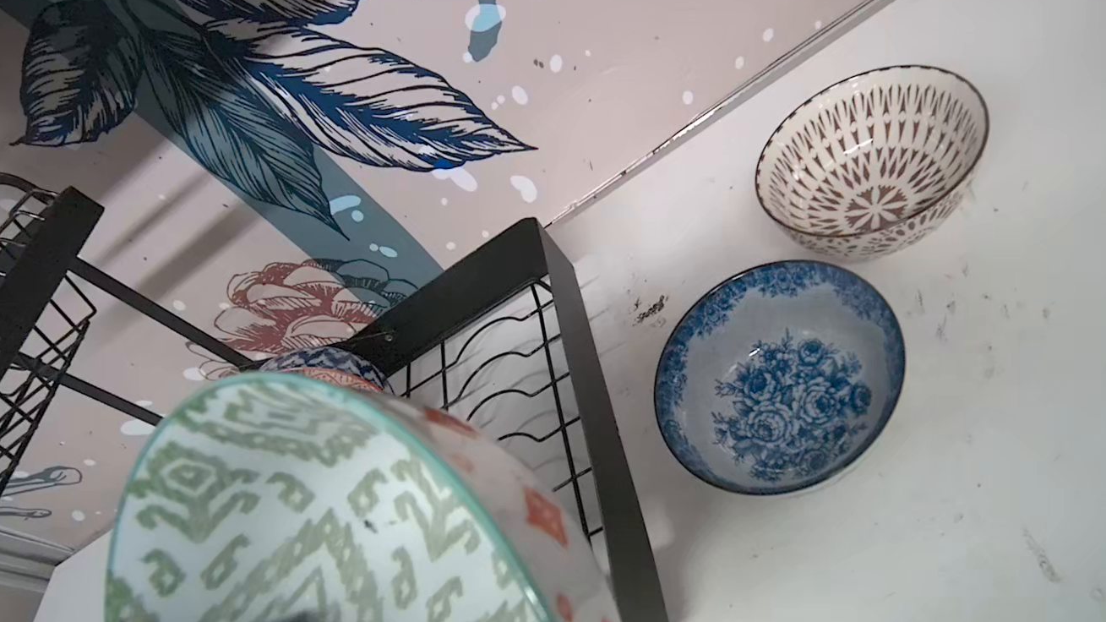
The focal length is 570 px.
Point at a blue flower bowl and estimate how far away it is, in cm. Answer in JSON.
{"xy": [780, 371], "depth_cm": 31.6}
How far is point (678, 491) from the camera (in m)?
0.326
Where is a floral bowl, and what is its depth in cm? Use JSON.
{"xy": [864, 167], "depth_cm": 34.8}
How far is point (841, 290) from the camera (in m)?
0.278
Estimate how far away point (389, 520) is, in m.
0.127
